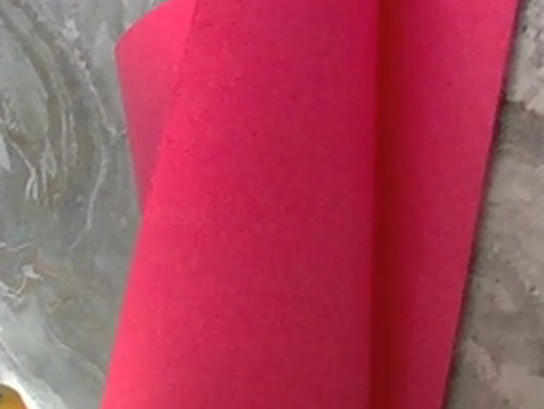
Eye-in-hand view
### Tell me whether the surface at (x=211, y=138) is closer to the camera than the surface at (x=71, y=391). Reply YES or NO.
YES.

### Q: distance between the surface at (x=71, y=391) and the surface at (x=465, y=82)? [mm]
134mm.

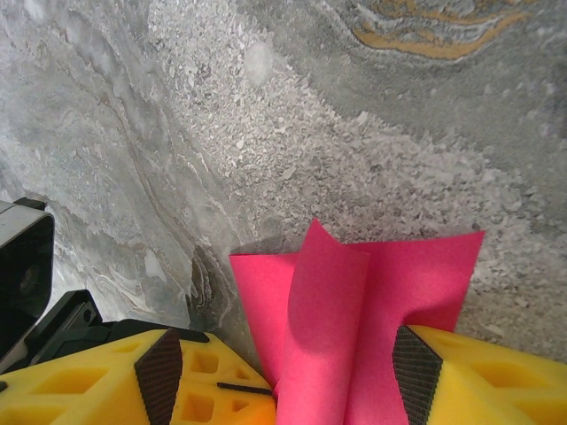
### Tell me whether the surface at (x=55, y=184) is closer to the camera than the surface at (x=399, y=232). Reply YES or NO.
NO.

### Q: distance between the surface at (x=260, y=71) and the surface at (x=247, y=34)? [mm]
12mm.

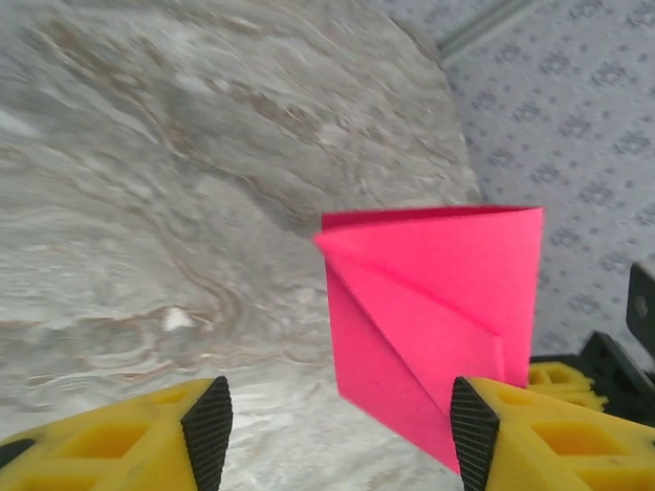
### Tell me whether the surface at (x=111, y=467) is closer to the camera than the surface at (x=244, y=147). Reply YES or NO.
YES.

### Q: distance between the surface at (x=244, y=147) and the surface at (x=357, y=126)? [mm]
190mm.

